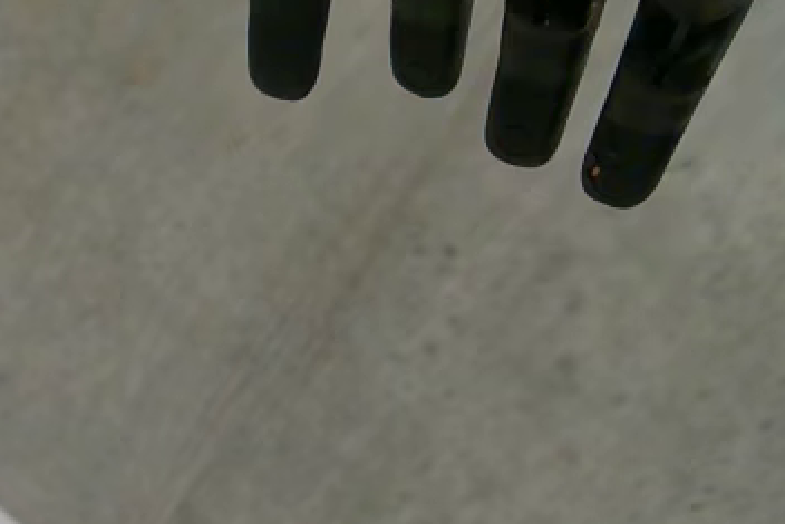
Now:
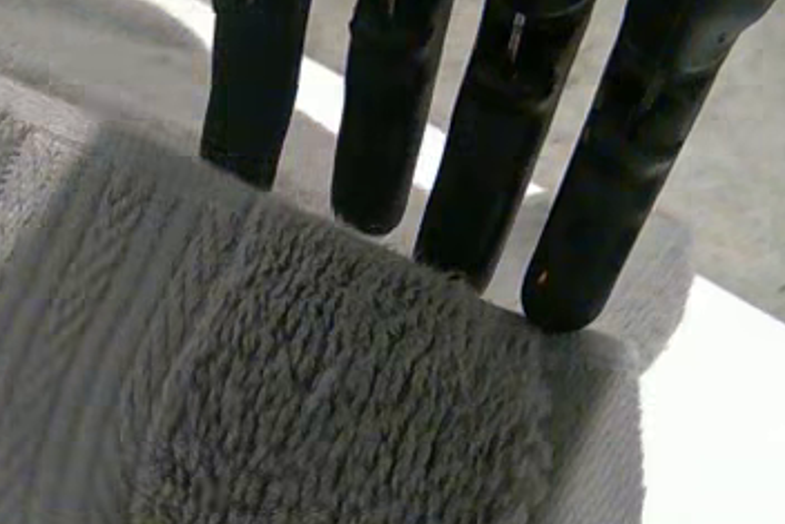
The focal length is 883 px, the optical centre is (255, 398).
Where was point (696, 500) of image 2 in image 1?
out of view
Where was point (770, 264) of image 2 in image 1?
out of view
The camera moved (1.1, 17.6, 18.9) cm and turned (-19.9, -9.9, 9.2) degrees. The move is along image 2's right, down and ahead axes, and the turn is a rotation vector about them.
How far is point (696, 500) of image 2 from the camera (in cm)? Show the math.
In image 1: out of view, so can't triangulate
Estimated depth: about 29.6 cm
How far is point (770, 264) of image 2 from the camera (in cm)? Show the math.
In image 1: out of view, so can't triangulate
Estimated depth: about 54.3 cm
